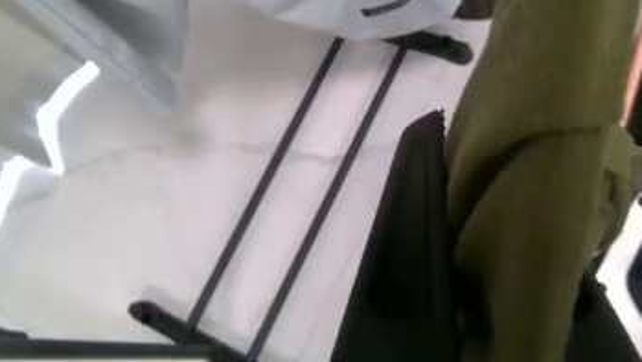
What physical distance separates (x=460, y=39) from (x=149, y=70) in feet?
2.048

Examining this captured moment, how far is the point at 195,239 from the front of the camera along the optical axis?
1.250 m

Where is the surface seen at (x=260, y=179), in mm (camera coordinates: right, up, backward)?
(-118, 4, -1242)

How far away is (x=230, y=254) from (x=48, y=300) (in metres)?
0.409

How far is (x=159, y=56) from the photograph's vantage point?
91.2 centimetres

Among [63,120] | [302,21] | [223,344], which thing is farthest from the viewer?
[63,120]

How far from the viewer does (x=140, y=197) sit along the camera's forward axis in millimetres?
1322

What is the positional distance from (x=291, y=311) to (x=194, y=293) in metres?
0.209

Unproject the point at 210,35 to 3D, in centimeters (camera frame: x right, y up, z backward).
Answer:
(-24.6, 33.2, -138.4)

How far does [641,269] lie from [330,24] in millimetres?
707

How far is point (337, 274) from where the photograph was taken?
1.129 meters

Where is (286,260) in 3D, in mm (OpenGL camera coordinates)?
(-62, -152, -1172)

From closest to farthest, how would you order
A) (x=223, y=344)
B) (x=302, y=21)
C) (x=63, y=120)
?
(x=302, y=21)
(x=223, y=344)
(x=63, y=120)

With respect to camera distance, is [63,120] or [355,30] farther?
[63,120]

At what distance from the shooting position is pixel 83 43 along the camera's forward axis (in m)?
0.805

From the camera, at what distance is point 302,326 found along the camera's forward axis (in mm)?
1122

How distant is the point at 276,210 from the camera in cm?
120.9

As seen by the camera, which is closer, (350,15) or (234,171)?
(350,15)

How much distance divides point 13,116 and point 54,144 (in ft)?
0.331

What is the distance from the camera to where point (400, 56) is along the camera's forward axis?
1.213 metres

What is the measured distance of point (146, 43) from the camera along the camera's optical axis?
34.88 inches

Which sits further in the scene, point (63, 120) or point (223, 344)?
point (63, 120)

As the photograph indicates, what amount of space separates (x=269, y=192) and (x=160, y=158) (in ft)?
0.894
